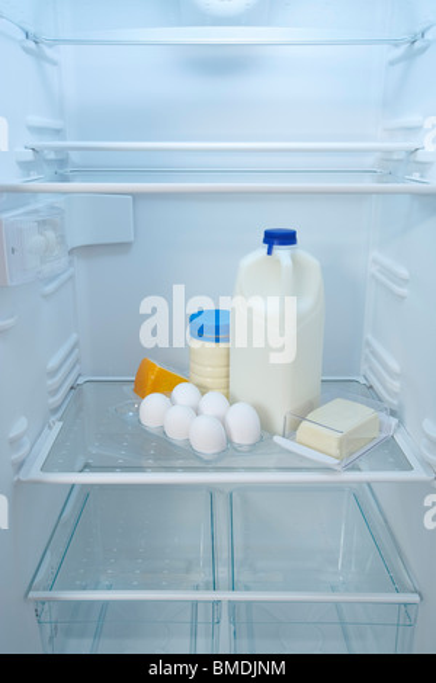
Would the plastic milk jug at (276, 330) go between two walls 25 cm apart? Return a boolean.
true
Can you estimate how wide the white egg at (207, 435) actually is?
4.4 cm
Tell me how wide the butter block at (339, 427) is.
7.0 cm
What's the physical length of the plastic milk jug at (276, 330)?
24.8 cm
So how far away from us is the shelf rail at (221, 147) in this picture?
111.5 cm
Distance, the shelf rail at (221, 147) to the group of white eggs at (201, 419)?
32.5 cm
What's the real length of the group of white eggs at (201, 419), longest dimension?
15.0 cm
